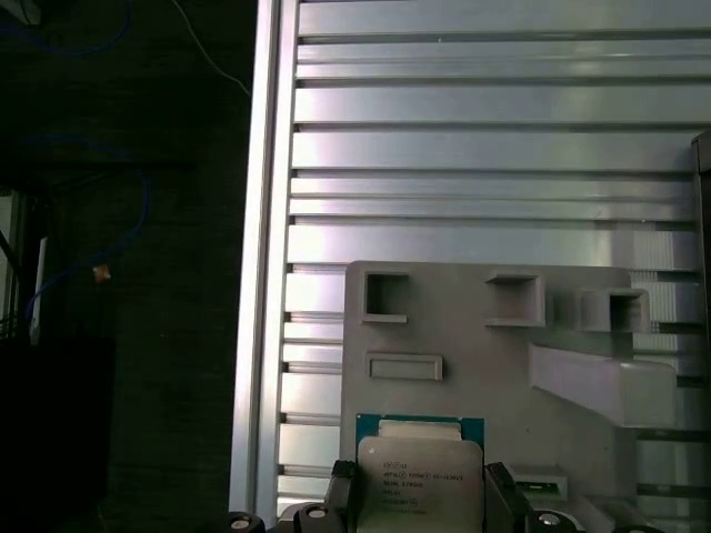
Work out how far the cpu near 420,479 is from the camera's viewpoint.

About 0.130 m from the camera.

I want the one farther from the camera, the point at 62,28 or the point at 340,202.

I'd go with the point at 62,28.

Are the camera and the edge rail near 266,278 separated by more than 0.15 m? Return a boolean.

True

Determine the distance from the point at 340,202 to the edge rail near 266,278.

Roughly 0.087 m in a straight line.

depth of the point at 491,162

About 0.352 m.

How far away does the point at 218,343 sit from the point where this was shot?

About 1.174 m from the camera.

